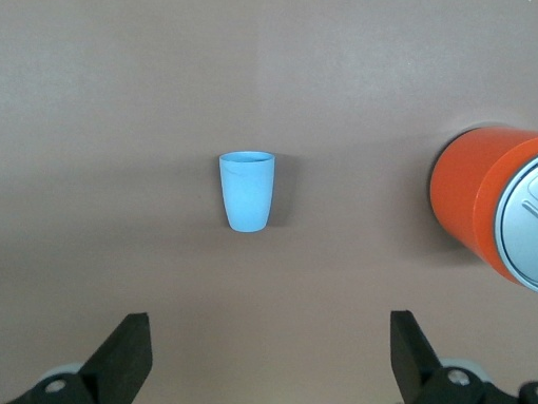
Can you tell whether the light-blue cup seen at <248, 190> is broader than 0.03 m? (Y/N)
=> Y
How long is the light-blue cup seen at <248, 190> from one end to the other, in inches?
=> 5 in or so.
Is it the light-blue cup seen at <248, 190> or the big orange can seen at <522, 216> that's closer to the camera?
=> It looks like the big orange can is nearer.
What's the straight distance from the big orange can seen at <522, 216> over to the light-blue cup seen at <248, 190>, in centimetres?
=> That's roughly 33 cm.
